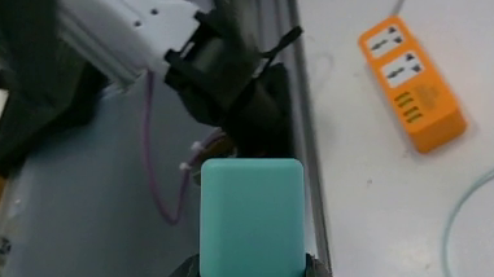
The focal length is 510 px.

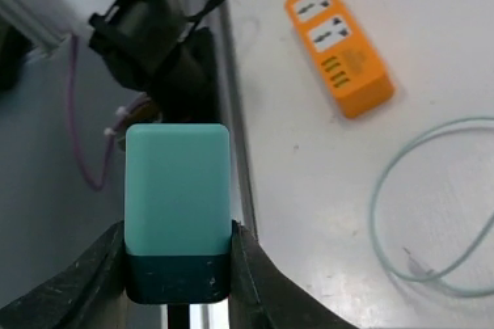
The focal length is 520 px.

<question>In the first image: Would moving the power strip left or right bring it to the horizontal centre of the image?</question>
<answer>Left.</answer>
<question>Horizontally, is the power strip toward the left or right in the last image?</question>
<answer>Right.</answer>
